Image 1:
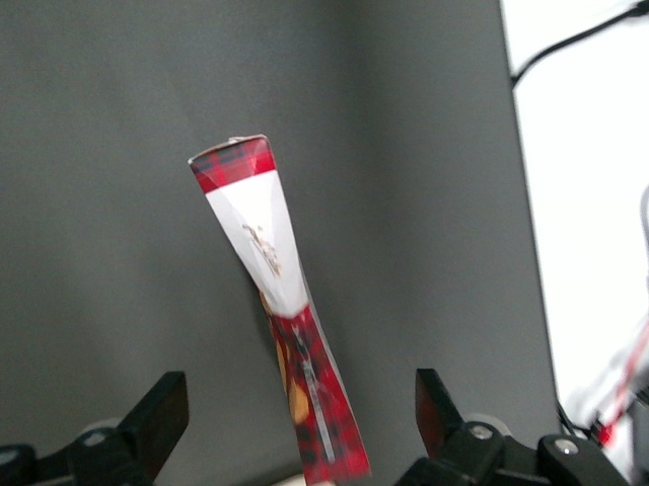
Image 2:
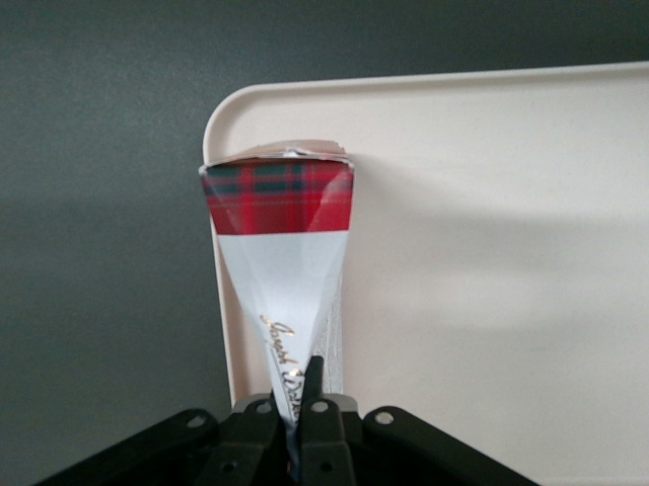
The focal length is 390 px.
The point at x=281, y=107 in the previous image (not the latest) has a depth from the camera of 28.9cm.
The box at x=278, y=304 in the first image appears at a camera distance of 20.6cm.
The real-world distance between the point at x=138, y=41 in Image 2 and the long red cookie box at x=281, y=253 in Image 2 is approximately 17.7cm.
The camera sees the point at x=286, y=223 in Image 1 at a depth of 20.5cm.
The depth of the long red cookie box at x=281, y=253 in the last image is 11.6cm.
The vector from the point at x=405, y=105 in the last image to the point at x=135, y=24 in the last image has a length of 15.4cm.
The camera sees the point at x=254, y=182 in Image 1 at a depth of 19.2cm.
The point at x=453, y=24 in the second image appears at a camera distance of 20.8cm.
